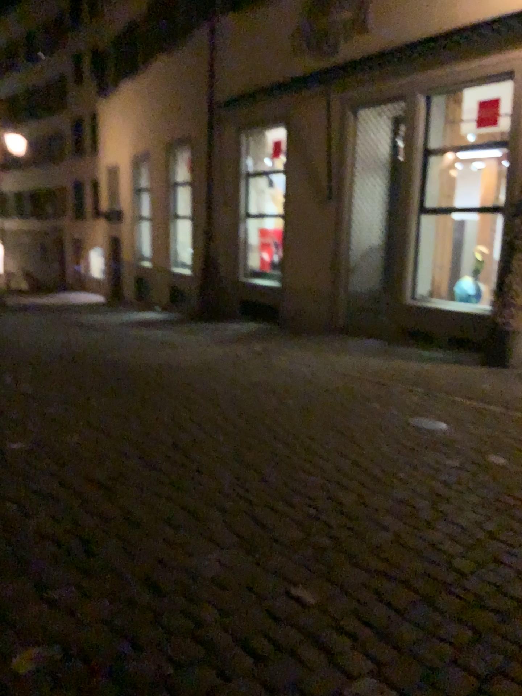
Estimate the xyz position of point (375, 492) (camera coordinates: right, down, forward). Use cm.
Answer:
(67, 89, 341)

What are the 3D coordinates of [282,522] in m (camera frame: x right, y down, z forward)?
(0.11, 0.91, 2.94)

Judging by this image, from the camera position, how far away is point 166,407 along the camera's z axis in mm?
4617

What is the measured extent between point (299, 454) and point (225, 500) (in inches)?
36.8

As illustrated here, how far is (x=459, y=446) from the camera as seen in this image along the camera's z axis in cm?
432

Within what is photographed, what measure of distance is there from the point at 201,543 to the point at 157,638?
672mm

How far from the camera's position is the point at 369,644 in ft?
6.68

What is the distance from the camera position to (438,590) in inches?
95.0

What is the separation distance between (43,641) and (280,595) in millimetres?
875

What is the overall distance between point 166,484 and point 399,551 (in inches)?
52.8

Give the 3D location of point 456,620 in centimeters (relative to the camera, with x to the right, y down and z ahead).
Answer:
(75, 106, 221)

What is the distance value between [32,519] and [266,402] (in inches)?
94.1

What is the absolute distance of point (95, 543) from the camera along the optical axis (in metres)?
2.61

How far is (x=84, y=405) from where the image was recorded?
453 cm

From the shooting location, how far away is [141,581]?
7.73 ft

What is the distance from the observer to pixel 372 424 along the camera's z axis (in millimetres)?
4609

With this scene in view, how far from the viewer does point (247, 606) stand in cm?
222
